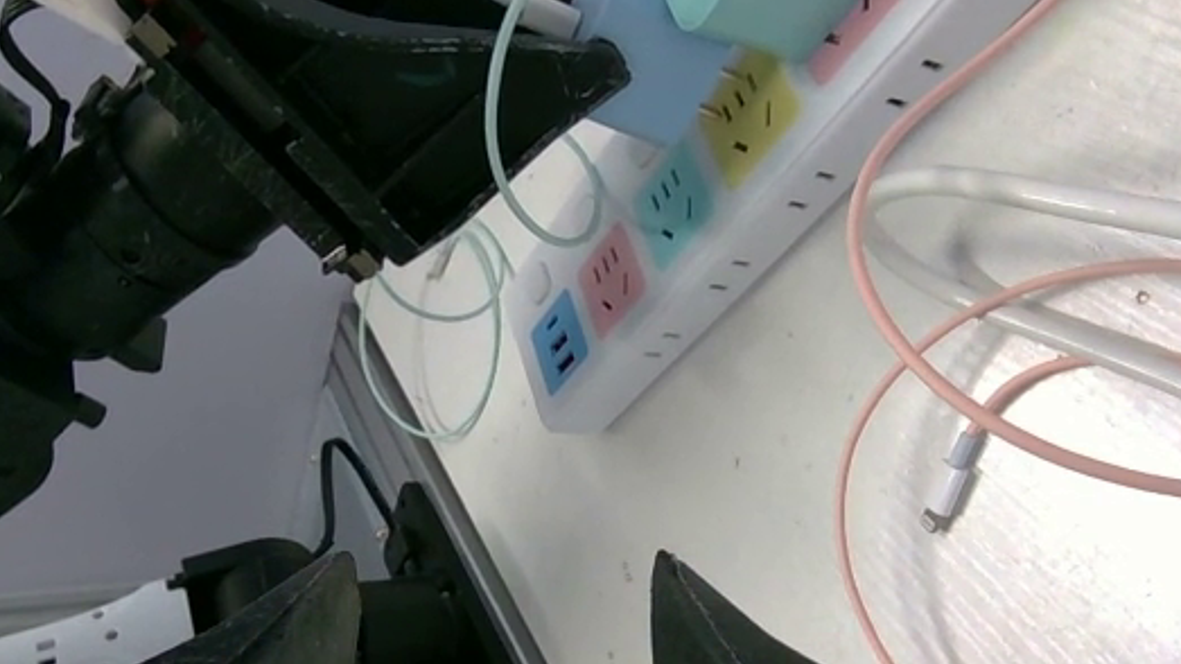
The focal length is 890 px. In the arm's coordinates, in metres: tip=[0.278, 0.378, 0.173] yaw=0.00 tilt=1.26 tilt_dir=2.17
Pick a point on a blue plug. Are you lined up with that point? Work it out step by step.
Blue plug: pixel (640, 66)
Spot straight below the gripper: (1056, 545)
Error right in the image ~ -0.075 m
Error up in the image ~ 0.138 m
Image right, in the arm's axes = (cos(yaw), sin(yaw)) = (cos(0.00), sin(0.00)) = (1.000, 0.000)
Image up, in the arm's axes = (-sin(yaw), cos(yaw)) = (0.000, 1.000)
Move = error right * image right + error up * image up = -0.075 * (1.000, 0.000) + 0.138 * (0.000, 1.000) = (-0.075, 0.138) m
Target = tip + move = (0.278, 0.378) + (-0.075, 0.138) = (0.203, 0.516) m
Distance to move = sqrt((-0.075)**2 + 0.138**2) = 0.157 m
Lined up (within 0.02 m)? 0.157 >= 0.02, so no
